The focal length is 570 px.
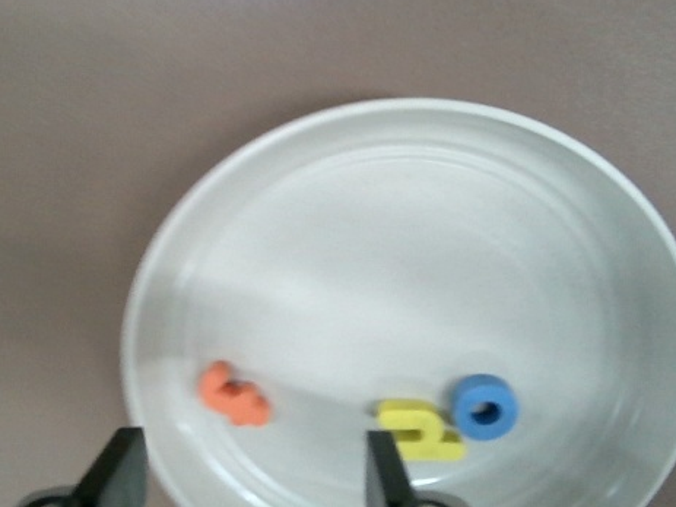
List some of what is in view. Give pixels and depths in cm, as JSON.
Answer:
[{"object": "beige plate", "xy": [438, 206], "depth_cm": 20.2}]

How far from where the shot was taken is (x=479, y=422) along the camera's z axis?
0.221 m

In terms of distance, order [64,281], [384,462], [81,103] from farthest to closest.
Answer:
[64,281]
[81,103]
[384,462]

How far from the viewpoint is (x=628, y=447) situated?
0.703 ft

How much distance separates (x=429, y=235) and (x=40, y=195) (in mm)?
148

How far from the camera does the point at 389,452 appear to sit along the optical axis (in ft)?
0.466

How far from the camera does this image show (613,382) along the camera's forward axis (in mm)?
214

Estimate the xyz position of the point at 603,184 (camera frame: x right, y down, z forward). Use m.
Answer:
(0.083, -0.022, 0.184)

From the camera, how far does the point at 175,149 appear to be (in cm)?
20.2

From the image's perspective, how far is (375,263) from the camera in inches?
8.22

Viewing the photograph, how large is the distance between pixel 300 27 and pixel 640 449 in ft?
0.633

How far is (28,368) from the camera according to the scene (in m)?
0.230

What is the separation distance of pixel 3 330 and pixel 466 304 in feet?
0.616

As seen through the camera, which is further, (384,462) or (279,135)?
(279,135)

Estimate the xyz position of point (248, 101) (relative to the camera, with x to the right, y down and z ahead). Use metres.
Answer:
(-0.032, -0.054, 0.197)

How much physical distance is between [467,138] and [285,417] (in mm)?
129

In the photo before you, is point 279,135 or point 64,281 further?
point 64,281

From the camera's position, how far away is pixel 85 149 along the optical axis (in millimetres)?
203
